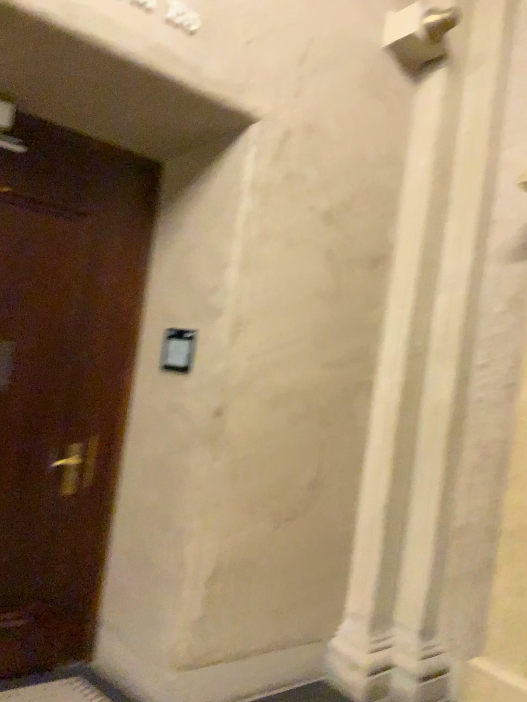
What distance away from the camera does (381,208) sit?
10.5 feet

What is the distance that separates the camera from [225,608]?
2.73m

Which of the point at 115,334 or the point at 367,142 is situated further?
the point at 367,142

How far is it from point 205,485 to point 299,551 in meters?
0.72

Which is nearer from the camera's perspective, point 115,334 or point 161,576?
point 161,576

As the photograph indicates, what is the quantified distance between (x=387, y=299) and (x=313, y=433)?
83cm

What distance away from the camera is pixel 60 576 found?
2.81m

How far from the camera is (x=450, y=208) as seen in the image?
129 inches

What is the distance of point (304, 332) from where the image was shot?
2938mm

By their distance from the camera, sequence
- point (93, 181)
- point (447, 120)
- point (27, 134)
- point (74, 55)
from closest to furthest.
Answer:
point (74, 55) < point (27, 134) < point (93, 181) < point (447, 120)

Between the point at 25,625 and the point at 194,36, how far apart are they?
2708 mm

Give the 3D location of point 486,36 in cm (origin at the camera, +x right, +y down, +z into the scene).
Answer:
(124, -175, 330)

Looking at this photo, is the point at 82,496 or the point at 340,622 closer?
the point at 82,496

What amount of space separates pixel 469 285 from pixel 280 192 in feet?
3.89

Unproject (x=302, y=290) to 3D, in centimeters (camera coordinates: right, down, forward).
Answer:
(18, -29, 291)

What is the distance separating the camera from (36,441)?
2693mm

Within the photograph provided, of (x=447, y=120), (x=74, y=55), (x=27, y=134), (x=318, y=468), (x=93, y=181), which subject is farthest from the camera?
(x=447, y=120)

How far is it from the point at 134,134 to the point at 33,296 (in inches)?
35.1

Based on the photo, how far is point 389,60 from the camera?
10.5 feet

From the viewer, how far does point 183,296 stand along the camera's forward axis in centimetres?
281

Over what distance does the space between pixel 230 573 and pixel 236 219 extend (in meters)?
1.63

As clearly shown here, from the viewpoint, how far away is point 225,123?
2668 millimetres

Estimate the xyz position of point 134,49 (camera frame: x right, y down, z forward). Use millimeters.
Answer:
(-503, -1159, 2277)
